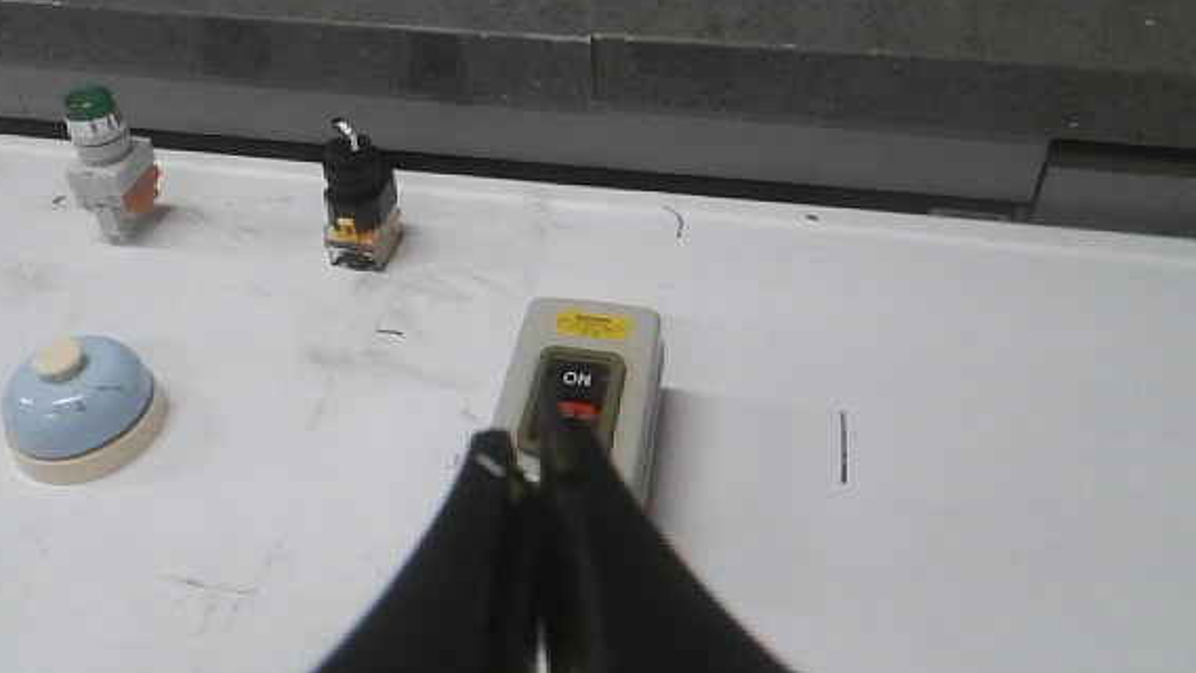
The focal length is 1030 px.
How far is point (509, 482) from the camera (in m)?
0.095
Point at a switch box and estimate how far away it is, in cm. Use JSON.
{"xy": [587, 362], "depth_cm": 39.0}
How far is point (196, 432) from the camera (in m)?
0.442
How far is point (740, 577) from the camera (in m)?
0.375
